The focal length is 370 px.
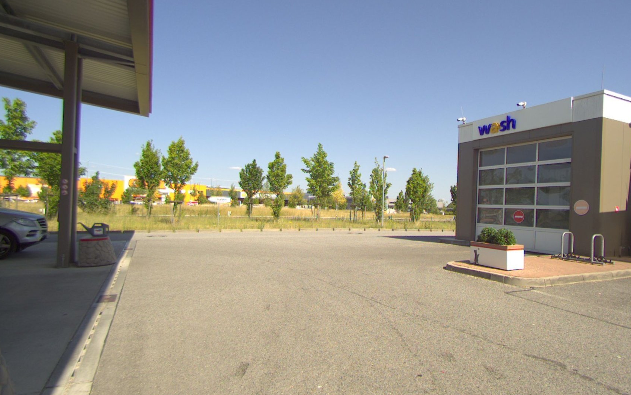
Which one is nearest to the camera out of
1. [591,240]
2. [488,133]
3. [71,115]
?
[71,115]

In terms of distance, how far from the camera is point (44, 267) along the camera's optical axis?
784cm

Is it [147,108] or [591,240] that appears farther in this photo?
[147,108]

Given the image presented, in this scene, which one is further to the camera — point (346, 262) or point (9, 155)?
point (9, 155)

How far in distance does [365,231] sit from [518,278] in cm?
1247

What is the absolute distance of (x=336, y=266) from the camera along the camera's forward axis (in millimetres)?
8271

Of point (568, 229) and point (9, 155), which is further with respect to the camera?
point (9, 155)

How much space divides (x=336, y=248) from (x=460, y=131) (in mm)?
7018

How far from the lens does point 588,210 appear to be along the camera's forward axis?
32.4ft

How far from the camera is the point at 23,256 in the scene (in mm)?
9206

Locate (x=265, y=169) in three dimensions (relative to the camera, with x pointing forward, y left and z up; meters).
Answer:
(27.14, 3.64, 1.93)

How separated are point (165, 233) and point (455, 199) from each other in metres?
12.3

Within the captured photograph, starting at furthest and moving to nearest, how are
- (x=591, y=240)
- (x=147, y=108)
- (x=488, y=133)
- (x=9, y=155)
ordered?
(x=9, y=155), (x=147, y=108), (x=488, y=133), (x=591, y=240)

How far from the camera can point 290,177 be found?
2730 centimetres

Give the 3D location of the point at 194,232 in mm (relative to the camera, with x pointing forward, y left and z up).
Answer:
(16907, 5538, -1535)

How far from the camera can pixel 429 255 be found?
9964mm

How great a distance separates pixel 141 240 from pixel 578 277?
12957 millimetres

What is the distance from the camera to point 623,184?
10.3 m

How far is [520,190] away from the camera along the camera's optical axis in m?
15.9

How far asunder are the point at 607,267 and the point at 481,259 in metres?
2.61

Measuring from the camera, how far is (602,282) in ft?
22.4

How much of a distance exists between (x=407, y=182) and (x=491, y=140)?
22454 mm

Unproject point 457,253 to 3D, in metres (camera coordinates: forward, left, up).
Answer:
(10.52, -4.16, -1.56)
